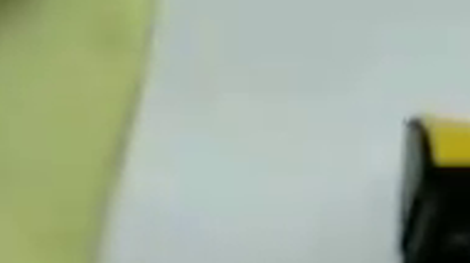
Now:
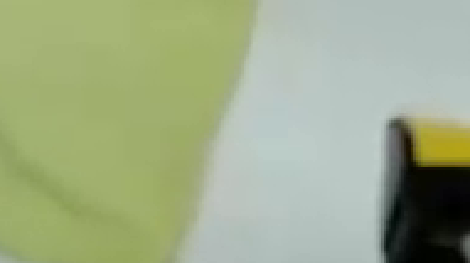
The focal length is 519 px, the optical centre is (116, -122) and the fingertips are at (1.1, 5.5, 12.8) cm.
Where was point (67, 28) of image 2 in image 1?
out of view
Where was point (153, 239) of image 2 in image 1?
out of view
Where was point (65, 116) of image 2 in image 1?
out of view
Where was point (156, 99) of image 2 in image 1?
[52, 167]
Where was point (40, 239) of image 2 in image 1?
out of view
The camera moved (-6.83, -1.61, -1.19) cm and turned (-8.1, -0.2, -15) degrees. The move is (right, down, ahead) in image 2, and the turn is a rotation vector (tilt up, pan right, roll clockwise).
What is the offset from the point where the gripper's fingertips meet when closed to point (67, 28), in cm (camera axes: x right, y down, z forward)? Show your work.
Match in image 1: out of view, so can't triangulate
Depth by eye ≈ 26.1 cm
Right of the camera ≈ -2.5 cm
Down from the camera ≈ 7.8 cm
From the fingertips = (right, down, depth) - fingertips = (-2.5, 7.8, 26.1) - (1.1, 5.5, 12.8) = (-3.6, 2.3, 13.3) cm
Would closing now pinch that exact spot? no
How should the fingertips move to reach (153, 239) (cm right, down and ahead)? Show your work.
Match in image 1: out of view, so can't triangulate
Depth by eye ≈ 15.4 cm
Right of the camera ≈ 1.3 cm
Down from the camera ≈ 13.1 cm
From the fingertips = (right, down, depth) - fingertips = (1.3, 13.1, 15.4) - (1.1, 5.5, 12.8) = (0.2, 7.6, 2.6) cm
Would closing now pinch that exact spot? no
